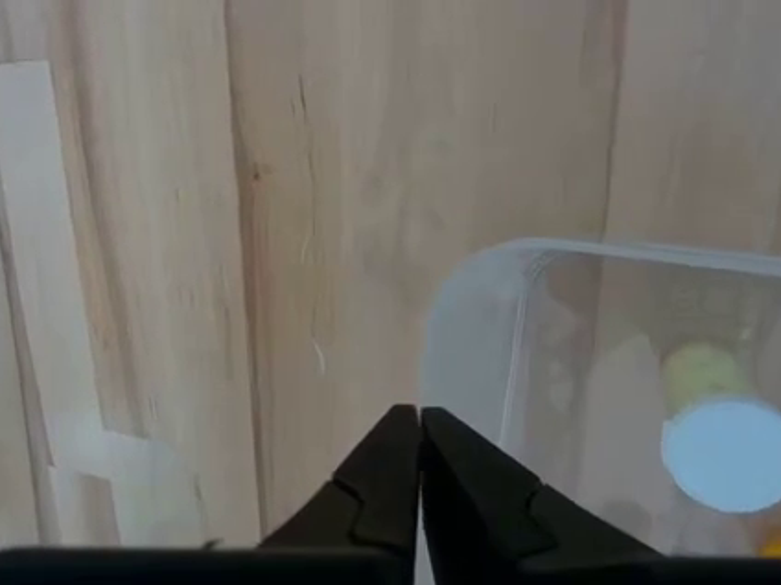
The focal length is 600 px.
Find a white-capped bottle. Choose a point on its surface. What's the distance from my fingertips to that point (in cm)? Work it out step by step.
Where the fingertips would meet: at (427, 441), depth ≈ 11.0 cm
White-capped bottle: at (730, 457), depth ≈ 13.5 cm
Ahead = object depth - fingertip depth = 13.5 - 11.0 = 2.5 cm
Right of the fingertips ≈ 7.2 cm
Down from the fingertips ≈ 0.8 cm
Straight-line distance = √(ahead² + right² + down²) = √(2.5² + 7.2² + 0.8²) = 7.7 cm
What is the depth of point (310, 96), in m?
0.218
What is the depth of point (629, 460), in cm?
21.0
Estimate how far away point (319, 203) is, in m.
0.228
